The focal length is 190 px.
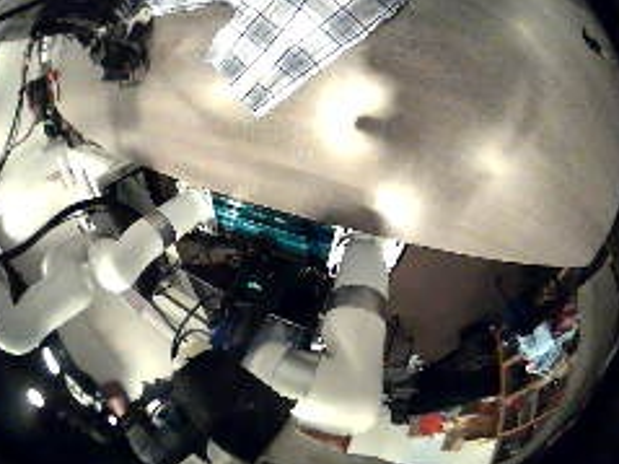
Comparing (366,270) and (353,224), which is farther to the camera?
(366,270)

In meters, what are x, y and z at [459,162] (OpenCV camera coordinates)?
(0.178, -0.073, 0.188)

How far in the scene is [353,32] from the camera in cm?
13.4

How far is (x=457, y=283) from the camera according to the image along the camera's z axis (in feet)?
4.192

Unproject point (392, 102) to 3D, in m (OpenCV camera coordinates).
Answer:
(0.093, -0.134, 0.173)

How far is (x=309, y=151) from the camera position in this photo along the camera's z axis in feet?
0.773

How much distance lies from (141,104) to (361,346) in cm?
56.4

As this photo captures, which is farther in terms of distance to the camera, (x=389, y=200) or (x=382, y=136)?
(x=389, y=200)

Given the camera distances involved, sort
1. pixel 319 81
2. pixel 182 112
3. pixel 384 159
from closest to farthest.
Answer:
pixel 319 81
pixel 384 159
pixel 182 112

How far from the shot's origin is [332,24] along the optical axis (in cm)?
13.3

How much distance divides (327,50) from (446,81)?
0.132m

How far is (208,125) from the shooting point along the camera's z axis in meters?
0.250

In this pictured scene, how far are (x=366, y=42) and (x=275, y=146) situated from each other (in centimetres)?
16.9

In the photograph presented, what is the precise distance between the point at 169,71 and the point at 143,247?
0.349 metres

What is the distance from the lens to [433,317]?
1575 mm

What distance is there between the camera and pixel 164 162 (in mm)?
327

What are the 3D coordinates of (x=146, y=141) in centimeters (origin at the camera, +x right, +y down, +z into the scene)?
(-35.7, -18.8, 30.8)

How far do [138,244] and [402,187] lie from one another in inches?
19.13

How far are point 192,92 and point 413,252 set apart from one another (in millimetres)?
1384

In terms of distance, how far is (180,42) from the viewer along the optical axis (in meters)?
0.167

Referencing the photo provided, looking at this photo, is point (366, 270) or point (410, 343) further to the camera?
point (410, 343)

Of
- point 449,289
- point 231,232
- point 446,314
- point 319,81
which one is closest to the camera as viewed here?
point 319,81

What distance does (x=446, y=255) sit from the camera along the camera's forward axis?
1167 mm
